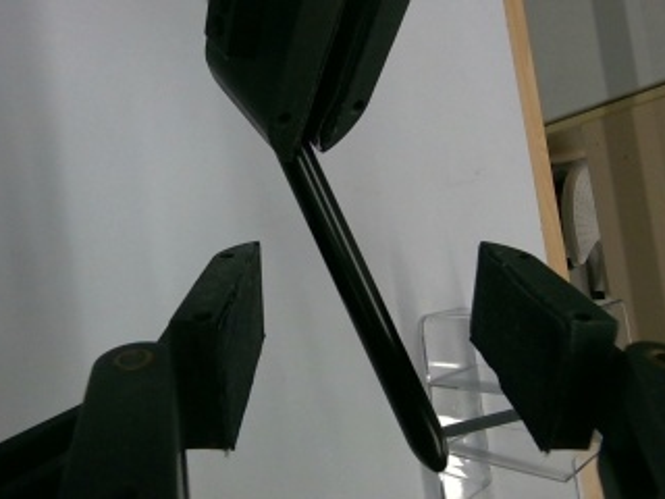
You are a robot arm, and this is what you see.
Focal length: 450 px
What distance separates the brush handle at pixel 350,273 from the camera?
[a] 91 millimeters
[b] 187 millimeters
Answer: [a]
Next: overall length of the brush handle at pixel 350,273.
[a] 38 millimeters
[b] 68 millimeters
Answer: [b]
